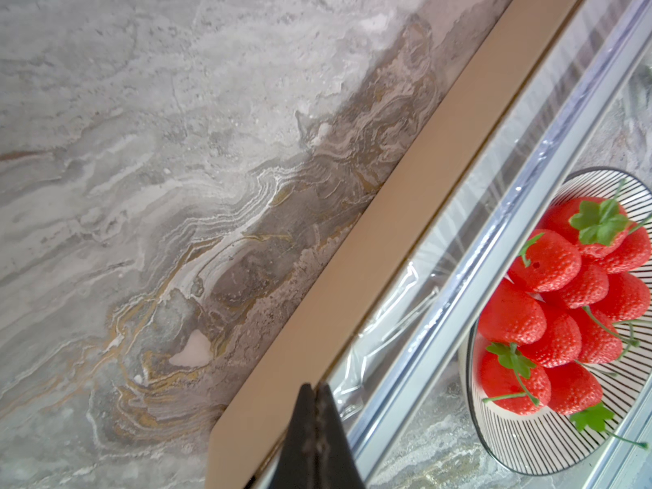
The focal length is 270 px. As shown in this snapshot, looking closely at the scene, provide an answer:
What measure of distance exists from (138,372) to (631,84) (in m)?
0.416

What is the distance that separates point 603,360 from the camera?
0.204 metres

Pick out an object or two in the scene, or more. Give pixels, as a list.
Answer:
- crinkled film (389, 317)

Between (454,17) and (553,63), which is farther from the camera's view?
(454,17)

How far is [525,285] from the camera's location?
0.611 feet

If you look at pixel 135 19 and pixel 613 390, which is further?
pixel 613 390

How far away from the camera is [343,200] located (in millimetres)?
164

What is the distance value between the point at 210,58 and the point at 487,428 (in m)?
0.267

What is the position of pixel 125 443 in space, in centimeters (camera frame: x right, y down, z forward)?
(-10.5, 9.7, 14.1)

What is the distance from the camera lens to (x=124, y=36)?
117mm

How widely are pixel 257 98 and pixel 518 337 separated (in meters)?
0.199

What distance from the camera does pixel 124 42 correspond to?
117 mm

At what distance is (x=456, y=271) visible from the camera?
0.118m

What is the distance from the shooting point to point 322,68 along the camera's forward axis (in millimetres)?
149

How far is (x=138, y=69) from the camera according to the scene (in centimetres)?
12.1

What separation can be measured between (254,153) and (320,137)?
0.038 m

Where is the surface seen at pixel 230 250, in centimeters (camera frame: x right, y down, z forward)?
(-5.2, 0.3, 14.6)
